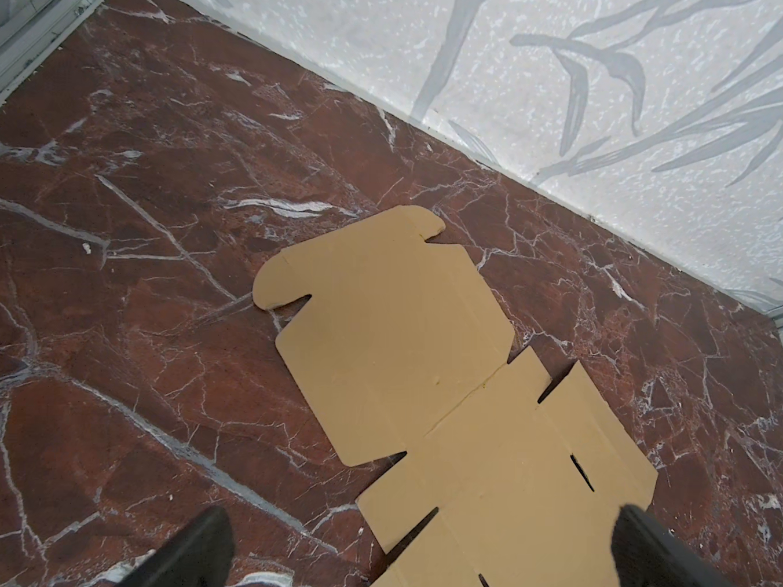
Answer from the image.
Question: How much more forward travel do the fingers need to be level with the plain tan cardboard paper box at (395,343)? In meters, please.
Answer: For the fingertips to be even with the plain tan cardboard paper box at (395,343), the arm must advance 0.258 m.

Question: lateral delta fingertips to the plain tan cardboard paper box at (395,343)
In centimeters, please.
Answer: To line the gripper up with the plain tan cardboard paper box at (395,343), it needs to move 2.2 cm left.

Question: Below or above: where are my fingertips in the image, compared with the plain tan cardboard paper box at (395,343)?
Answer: In the image, the fingertips are below the plain tan cardboard paper box at (395,343).

